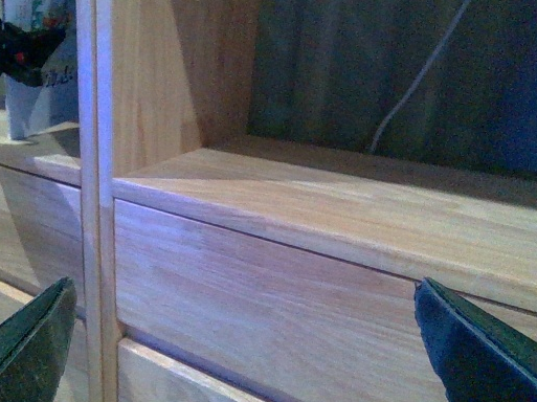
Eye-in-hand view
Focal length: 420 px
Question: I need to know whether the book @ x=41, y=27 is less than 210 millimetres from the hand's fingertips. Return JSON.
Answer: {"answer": false}

